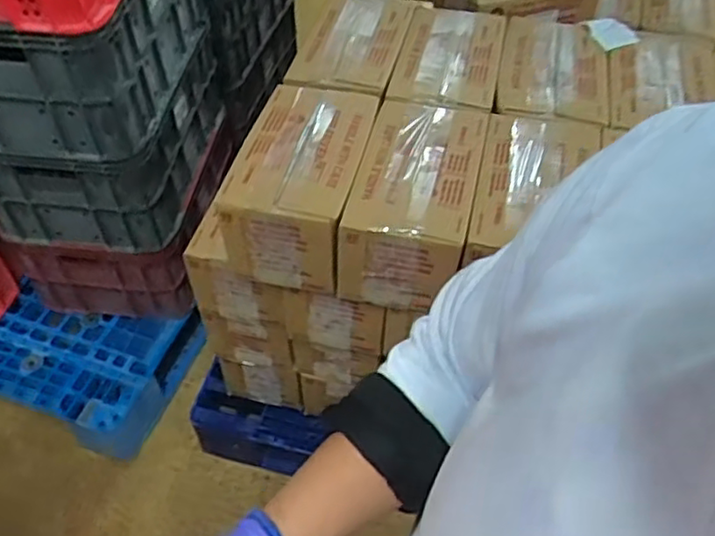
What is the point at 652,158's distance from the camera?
258 millimetres

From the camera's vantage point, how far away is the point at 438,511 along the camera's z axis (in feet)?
1.003

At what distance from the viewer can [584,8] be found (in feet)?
4.497

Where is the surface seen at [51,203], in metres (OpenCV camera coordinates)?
(-0.548, -0.115, 1.226)

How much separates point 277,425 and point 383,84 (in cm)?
71.1

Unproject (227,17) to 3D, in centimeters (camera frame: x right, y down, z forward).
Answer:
(-29.3, -56.5, 154.3)

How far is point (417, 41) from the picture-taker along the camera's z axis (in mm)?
1150

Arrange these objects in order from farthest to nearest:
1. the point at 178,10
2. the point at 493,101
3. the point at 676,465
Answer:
1. the point at 178,10
2. the point at 493,101
3. the point at 676,465

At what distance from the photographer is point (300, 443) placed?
53.08 inches

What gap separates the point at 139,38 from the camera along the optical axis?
1.097 metres

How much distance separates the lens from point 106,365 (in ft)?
4.684

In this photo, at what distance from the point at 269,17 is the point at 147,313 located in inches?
32.35

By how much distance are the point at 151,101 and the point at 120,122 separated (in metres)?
0.099

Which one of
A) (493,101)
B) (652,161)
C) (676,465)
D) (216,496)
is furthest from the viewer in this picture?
(216,496)

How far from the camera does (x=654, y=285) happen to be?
0.221 metres

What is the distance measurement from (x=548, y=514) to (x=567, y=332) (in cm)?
6.3

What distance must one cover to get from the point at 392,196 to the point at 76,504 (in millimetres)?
961

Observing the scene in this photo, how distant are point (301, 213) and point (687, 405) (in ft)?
2.362

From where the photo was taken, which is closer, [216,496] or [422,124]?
[422,124]

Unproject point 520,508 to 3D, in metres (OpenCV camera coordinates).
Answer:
(0.058, 0.086, 0.246)

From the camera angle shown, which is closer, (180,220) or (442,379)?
(442,379)

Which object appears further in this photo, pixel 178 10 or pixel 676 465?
pixel 178 10

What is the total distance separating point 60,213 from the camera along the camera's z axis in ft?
4.079
